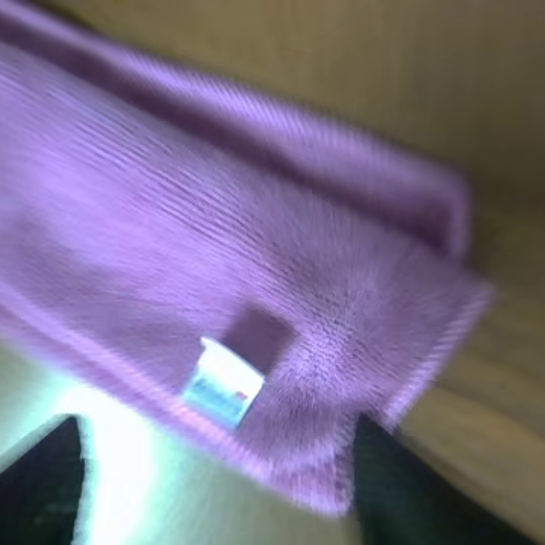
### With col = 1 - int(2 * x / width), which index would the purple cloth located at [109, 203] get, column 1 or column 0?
column 1

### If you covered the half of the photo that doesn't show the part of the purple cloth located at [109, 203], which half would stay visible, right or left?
left

